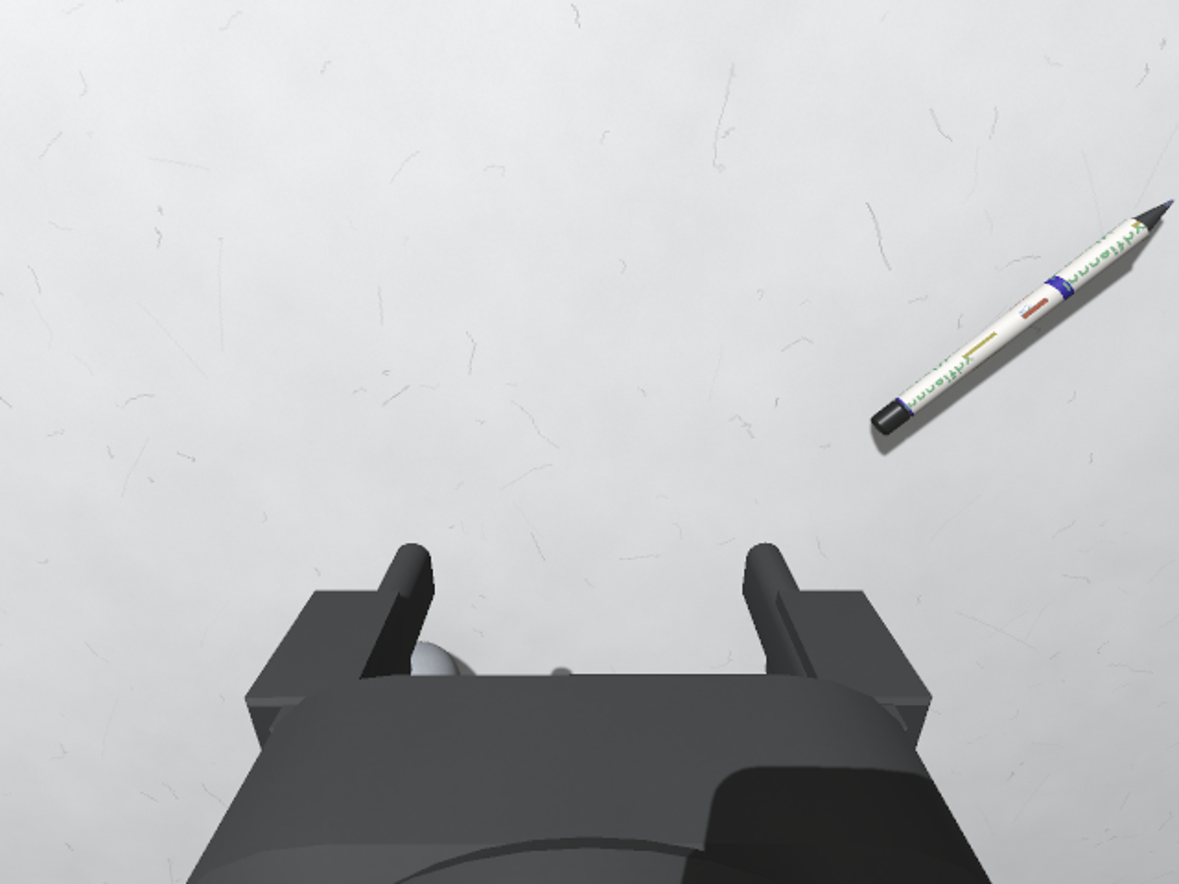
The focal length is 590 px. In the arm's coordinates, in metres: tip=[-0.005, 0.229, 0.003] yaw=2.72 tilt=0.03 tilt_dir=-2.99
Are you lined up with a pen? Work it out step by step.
Pen: at (1019, 319)
Going straight down, the gripper lands at: (583, 465)
Error right in the image: about 0.144 m
Error up in the image: about 0.056 m
Image right, in the arm's axes = (cos(yaw), sin(yaw)) = (cos(2.72), sin(2.72)) = (-0.912, 0.409)
Image up, in the arm's axes = (-sin(yaw), cos(yaw)) = (-0.409, -0.912)
Move = error right * image right + error up * image up = 0.144 * (-0.912, 0.409) + 0.056 * (-0.409, -0.912) = (-0.154, 0.008) m
New position = tip + move = (-0.005, 0.229) + (-0.154, 0.008) = (-0.159, 0.237) m
Distance to move = sqrt((-0.154)^2 + 0.008^2) = 0.154 m
Lined up (within 0.02 m)? 0.154 >= 0.02, so no
